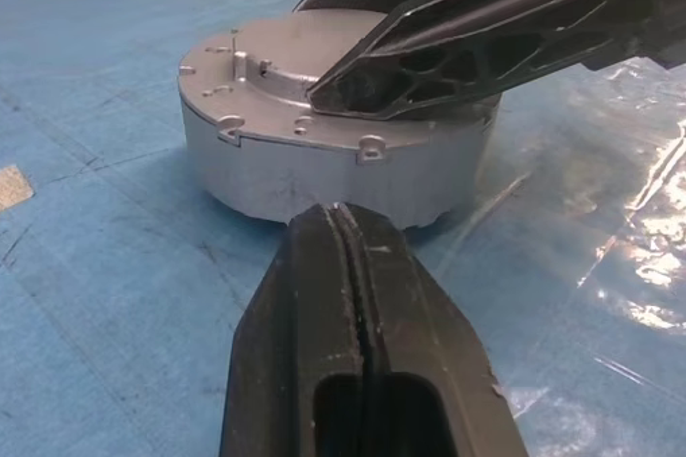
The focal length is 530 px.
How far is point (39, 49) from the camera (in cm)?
28.7
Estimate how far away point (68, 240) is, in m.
0.149
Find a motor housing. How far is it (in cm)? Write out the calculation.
Location: (290, 173)
Opposite edges: (182, 110), (493, 124)
Size in pixels = sqrt((493 - 182)^2 + (124 - 110)^2) = 311 px
True size ≈ 7.8 cm
Depth = focal length * true size / size in pixels = 530 * 7.8 / 311 = 13.3 cm
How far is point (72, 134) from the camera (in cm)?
20.3
